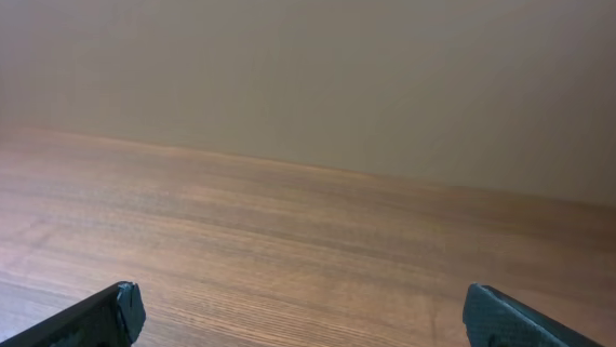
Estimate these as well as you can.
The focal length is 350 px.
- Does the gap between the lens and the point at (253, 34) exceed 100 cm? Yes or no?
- No
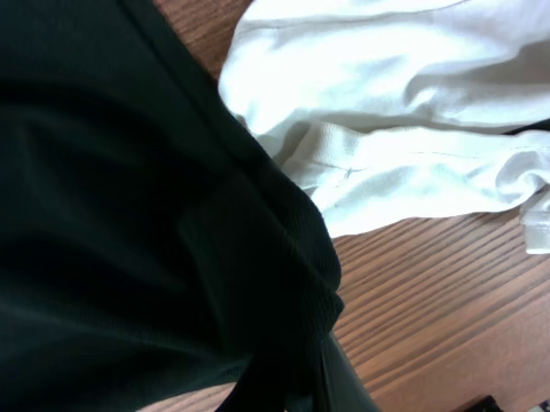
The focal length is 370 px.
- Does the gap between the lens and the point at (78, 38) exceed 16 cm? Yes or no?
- No
